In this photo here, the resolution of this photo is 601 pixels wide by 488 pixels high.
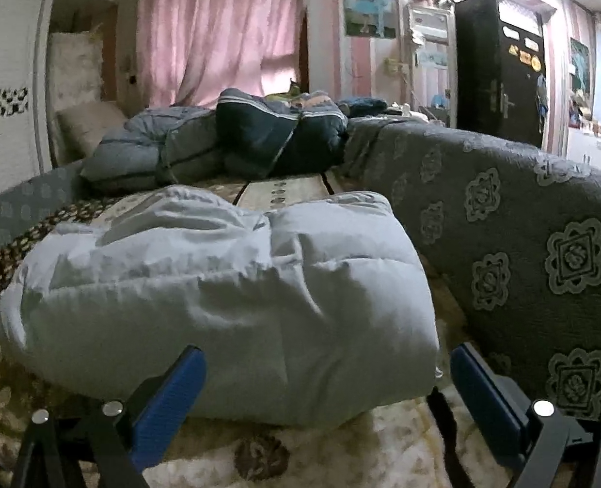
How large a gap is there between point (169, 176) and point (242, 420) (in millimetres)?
1266

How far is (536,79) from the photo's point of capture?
2159mm

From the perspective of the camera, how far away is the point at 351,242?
0.252m

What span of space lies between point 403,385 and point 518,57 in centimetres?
360.2

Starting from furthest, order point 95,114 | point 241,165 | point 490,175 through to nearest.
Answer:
point 95,114
point 241,165
point 490,175

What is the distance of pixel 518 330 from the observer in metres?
0.241

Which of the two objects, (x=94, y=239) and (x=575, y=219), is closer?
(x=575, y=219)

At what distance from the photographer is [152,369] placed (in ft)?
0.688

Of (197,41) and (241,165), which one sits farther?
(197,41)

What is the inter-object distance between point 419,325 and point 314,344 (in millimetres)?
79

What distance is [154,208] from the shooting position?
318 millimetres

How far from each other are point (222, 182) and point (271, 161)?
0.218 metres

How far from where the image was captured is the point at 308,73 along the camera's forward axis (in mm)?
1983

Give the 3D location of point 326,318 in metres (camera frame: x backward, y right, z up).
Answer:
(-0.217, 0.019, -0.055)

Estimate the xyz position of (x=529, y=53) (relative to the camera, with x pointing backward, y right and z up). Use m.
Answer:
(-2.028, 2.430, 2.180)

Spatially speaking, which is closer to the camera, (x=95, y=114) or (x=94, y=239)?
(x=94, y=239)

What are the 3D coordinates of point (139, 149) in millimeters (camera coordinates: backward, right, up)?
(-1282, -807, 472)

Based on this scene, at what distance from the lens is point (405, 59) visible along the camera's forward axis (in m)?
1.928

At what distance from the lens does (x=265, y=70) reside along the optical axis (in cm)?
203.7

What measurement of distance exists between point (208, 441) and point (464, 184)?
1.509ft

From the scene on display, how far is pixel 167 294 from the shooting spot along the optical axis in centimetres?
22.0

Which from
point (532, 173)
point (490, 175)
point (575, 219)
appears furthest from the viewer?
point (490, 175)

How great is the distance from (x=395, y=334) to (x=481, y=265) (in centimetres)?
21.5
